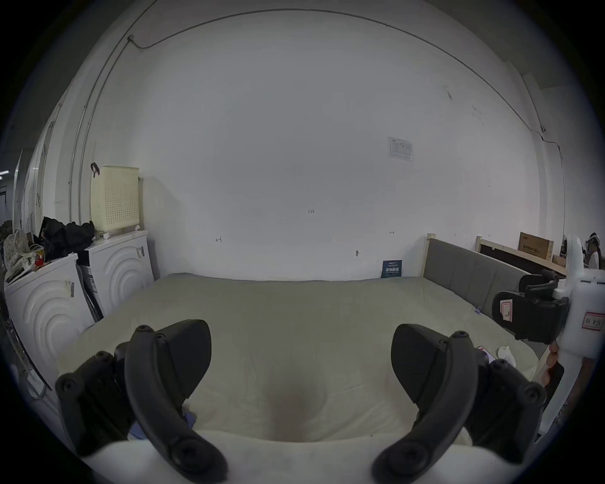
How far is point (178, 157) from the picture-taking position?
3.306 feet

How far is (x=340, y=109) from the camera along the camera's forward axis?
39.47 inches

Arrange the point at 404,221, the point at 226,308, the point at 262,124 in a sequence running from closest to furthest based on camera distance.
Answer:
the point at 226,308 → the point at 262,124 → the point at 404,221

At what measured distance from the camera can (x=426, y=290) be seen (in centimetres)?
93.8

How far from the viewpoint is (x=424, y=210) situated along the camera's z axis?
1189mm

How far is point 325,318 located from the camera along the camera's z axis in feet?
2.48

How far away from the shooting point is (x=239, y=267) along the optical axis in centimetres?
119.8

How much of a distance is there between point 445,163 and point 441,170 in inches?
3.56

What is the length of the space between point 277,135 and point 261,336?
1.14 meters

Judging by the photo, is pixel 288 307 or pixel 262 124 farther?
pixel 262 124

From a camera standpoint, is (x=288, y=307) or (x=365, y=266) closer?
(x=288, y=307)

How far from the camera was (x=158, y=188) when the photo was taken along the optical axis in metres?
1.05

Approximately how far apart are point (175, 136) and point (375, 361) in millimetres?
1765

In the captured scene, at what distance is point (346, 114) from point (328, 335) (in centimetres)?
132.7

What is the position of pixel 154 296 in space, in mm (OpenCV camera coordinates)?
(-850, 310, 759)

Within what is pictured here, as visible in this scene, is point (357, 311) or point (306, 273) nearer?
point (357, 311)

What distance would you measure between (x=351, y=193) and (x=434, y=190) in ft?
2.46

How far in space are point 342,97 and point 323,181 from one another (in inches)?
26.33

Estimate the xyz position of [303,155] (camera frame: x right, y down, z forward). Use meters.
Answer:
(0.006, -0.563, 1.071)

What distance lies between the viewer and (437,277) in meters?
1.01

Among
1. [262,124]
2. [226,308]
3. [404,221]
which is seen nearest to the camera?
[226,308]

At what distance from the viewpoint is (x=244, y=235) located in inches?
45.64

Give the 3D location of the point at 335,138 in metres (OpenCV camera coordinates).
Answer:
(0.214, -0.695, 1.054)
